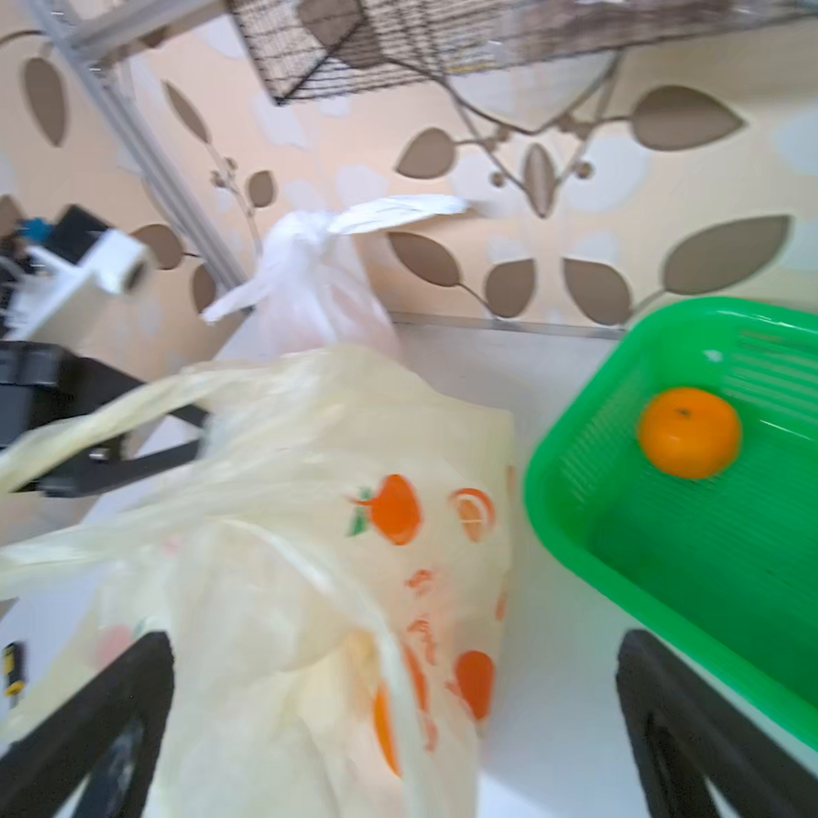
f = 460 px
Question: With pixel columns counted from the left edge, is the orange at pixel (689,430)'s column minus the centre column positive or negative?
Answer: positive

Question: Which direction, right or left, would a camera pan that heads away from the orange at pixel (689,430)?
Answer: left

